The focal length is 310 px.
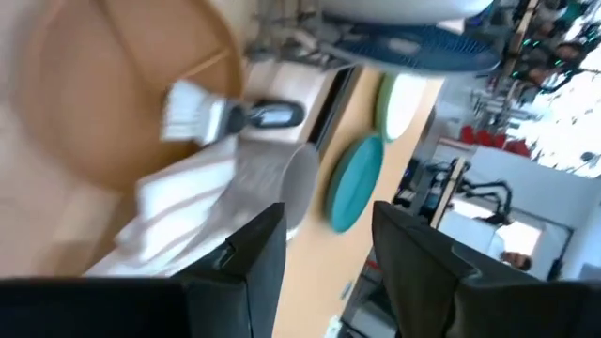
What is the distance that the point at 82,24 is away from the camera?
21.2 cm

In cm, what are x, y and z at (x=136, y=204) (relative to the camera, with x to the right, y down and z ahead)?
(-15.9, 3.4, 29.5)

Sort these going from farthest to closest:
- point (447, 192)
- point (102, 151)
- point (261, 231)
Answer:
point (447, 192), point (102, 151), point (261, 231)

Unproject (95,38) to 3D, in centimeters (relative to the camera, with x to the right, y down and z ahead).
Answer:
(-15.1, -9.6, 22.2)

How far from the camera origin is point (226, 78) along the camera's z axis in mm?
324

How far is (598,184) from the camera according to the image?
3.456m

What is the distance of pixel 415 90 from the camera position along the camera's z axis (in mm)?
818

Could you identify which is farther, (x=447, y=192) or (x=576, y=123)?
(x=576, y=123)

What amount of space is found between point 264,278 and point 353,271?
3.774 ft

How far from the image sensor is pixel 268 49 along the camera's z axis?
0.370m

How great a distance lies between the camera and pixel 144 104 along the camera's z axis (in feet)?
0.879

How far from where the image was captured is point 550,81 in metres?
2.854

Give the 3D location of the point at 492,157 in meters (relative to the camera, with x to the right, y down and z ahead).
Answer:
(2.625, -0.163, 4.105)

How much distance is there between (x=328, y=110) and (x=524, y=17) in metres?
2.933

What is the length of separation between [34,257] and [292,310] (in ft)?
2.044

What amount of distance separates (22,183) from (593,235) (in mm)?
4585

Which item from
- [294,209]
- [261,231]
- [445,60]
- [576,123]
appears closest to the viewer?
[261,231]

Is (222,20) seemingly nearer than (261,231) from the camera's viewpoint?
No

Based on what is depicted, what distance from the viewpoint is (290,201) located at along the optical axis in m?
0.388

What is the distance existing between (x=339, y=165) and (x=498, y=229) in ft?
8.775

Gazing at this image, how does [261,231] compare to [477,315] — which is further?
[261,231]

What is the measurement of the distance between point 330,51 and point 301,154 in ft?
0.397

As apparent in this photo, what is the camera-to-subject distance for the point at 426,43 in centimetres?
30.4
